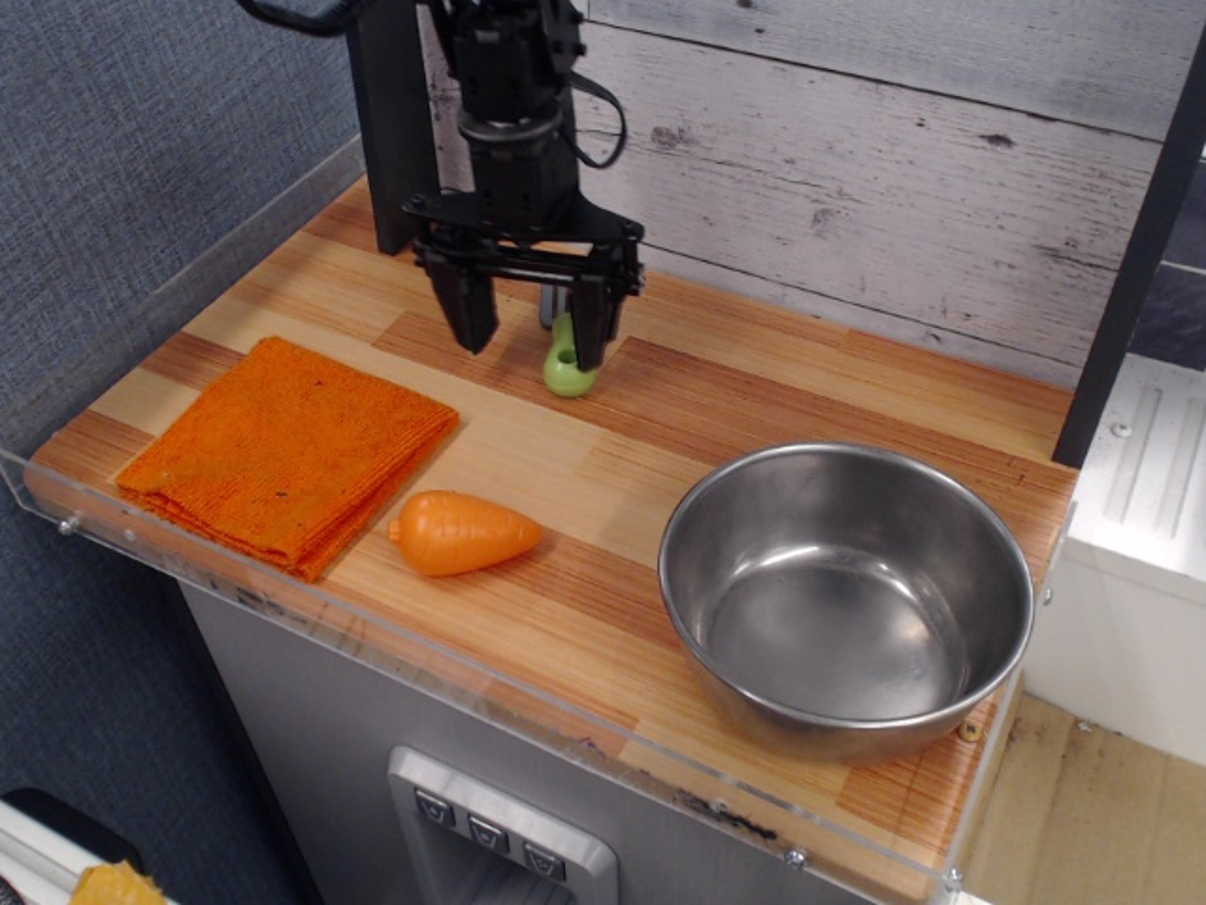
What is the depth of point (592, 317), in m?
0.47
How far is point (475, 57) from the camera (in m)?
0.41
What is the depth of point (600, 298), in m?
0.46
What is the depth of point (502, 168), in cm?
44.0
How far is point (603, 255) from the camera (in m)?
0.46
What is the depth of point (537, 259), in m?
0.47
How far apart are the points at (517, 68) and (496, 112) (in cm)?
2.0
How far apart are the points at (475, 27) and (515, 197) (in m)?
0.07
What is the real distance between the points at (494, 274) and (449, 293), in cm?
2.1
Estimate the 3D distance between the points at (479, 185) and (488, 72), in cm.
4.8
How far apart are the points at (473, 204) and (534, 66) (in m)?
0.08
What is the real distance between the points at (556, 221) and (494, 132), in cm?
5.0
